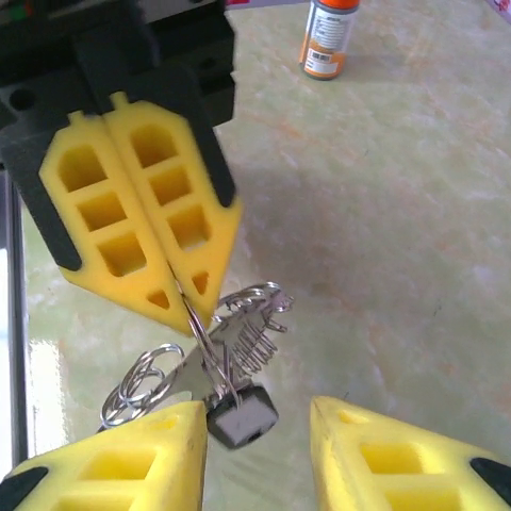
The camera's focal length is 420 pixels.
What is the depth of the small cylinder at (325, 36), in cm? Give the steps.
Real size ~ 4.9 cm
Edges: (305, 33), (347, 41)
Size in pixels = sqrt((347 - 305)**2 + (41 - 33)**2) = 43 px
Depth = focal length * real size / size in pixels = 420 * 4.9 / 43 = 47.9 cm
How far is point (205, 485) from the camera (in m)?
0.28
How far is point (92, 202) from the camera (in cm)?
10.5
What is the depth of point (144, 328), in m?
0.33
